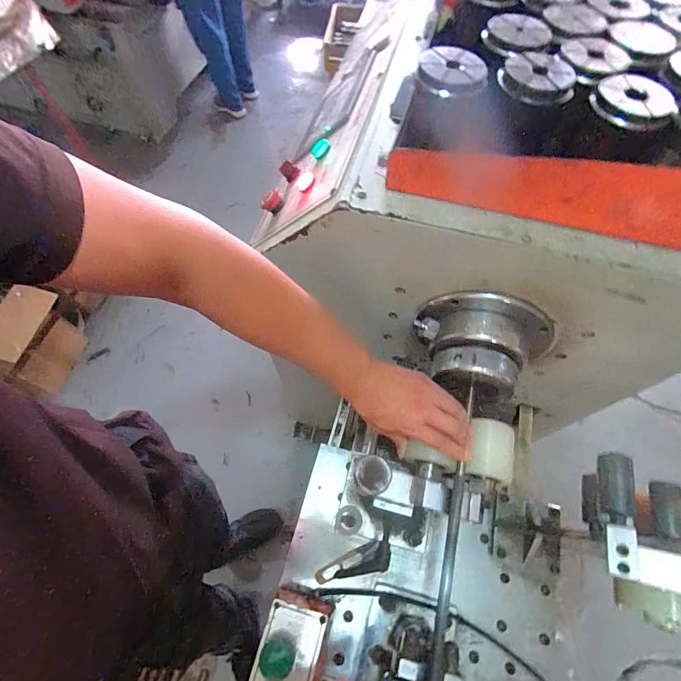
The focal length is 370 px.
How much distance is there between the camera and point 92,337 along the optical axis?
1528mm

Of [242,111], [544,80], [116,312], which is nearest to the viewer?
[544,80]

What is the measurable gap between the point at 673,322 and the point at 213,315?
52.3 cm

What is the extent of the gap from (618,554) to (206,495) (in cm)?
54.3

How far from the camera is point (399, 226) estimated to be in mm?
427

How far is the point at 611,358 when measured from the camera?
53.1cm

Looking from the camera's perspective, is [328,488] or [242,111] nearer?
[328,488]

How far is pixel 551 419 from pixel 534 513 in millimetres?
268

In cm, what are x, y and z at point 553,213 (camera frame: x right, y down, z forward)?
(23.3, -13.8, 40.5)

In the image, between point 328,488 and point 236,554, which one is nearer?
point 328,488

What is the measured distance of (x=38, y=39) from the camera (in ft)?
3.284

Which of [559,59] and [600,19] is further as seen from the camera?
[600,19]

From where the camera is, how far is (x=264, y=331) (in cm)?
38.4

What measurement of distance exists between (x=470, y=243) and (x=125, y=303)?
155.0cm

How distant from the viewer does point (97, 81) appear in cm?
189.6

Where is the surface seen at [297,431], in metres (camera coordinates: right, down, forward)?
(-0.159, 0.336, 1.381)

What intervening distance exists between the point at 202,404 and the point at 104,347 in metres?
0.463

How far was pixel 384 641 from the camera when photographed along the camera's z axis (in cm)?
50.9

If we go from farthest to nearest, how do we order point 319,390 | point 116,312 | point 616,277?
1. point 116,312
2. point 319,390
3. point 616,277

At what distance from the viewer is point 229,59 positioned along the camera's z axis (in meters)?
2.074

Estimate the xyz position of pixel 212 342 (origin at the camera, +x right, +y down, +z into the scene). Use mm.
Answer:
(-540, 7, 1591)

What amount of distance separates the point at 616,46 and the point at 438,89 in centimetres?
20.9

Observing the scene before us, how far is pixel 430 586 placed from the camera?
0.540 m
